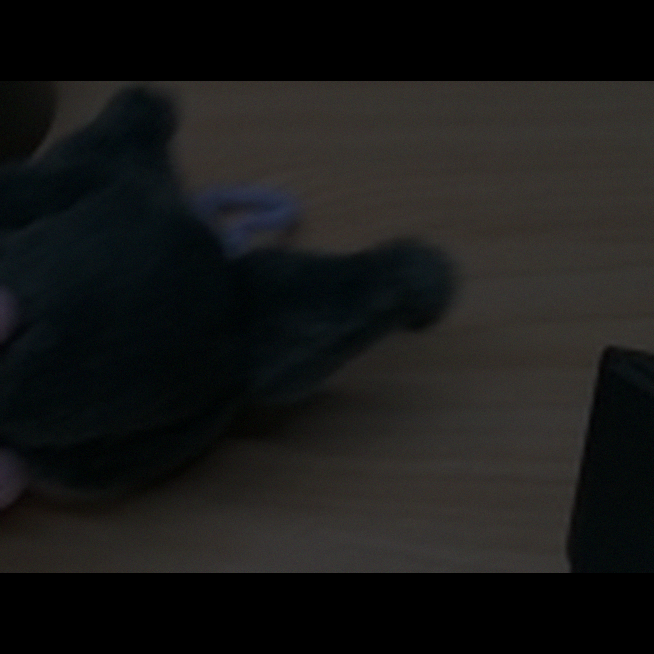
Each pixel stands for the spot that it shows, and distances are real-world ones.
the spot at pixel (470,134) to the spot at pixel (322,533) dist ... 13.4 centimetres
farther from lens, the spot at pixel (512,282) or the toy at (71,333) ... the spot at pixel (512,282)
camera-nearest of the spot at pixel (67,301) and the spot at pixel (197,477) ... the spot at pixel (67,301)
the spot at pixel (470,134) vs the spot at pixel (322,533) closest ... the spot at pixel (322,533)
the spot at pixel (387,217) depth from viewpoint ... 24.8 centimetres
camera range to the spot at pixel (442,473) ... 18.8 centimetres
